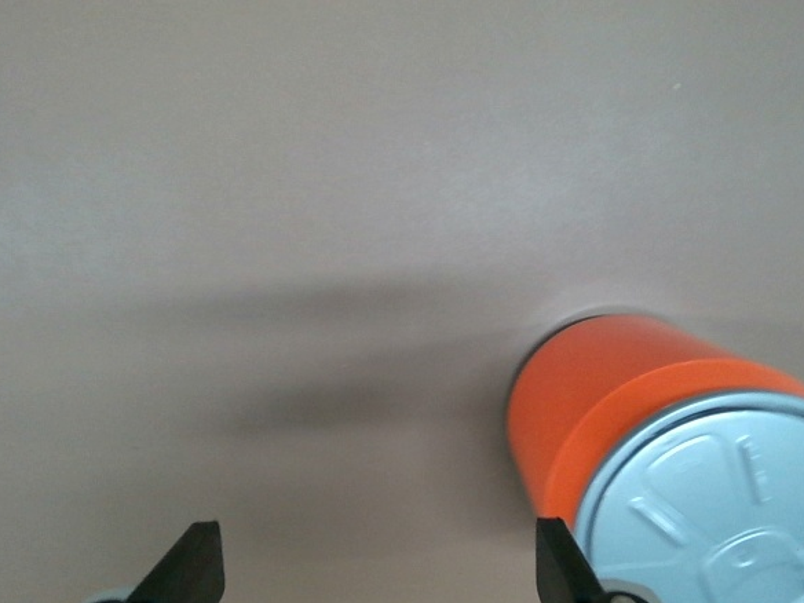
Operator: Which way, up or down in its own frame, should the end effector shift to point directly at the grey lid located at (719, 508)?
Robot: down
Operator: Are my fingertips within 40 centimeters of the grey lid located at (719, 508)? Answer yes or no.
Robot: yes
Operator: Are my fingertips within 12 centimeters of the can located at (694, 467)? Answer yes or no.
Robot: no
